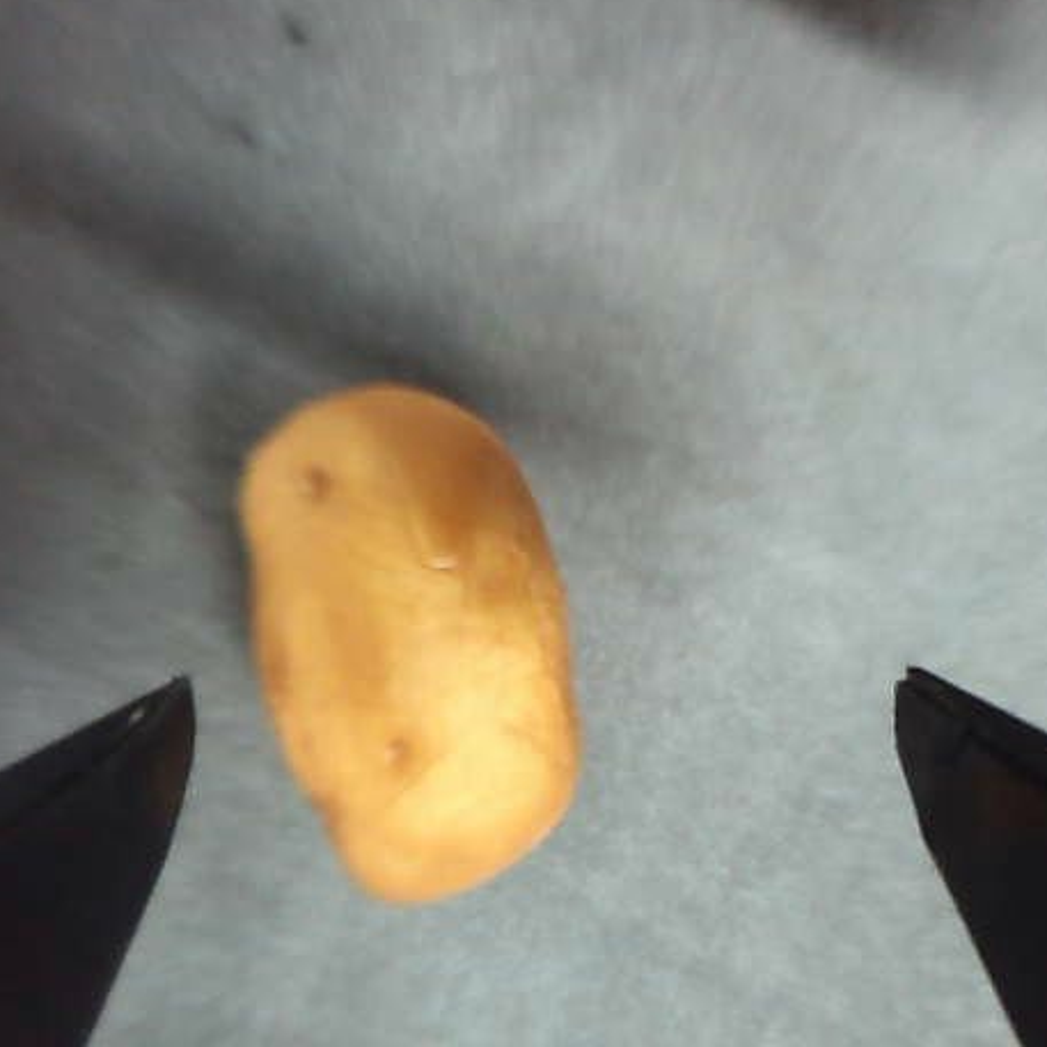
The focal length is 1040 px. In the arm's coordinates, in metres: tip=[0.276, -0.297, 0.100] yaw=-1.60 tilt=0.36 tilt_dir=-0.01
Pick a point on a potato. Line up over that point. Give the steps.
Potato: pixel (413, 633)
Spot straight below the gripper: (551, 650)
Offset right in the image ≈ -0.023 m
Offset up in the image ≈ 0.005 m
Image right, in the arm's axes = (cos(yaw), sin(yaw)) = (cos(-1.60), sin(-1.60)) = (-0.029, -1.000)
Image up, in the arm's axes = (-sin(yaw), cos(yaw)) = (1.000, -0.029)
Move = offset right × image right + offset up × image up = -0.023 × (-0.029, -1.000) + 0.005 × (1.000, -0.029) = (0.006, 0.023) m
Goal = tip + move = (0.276, -0.297) + (0.006, 0.023) = (0.282, -0.274) m
Length of the move = √(0.006² + 0.023²) = 0.024 m
Lined up before the move (within 0.02 m)? 0.024 ≥ 0.02, so no
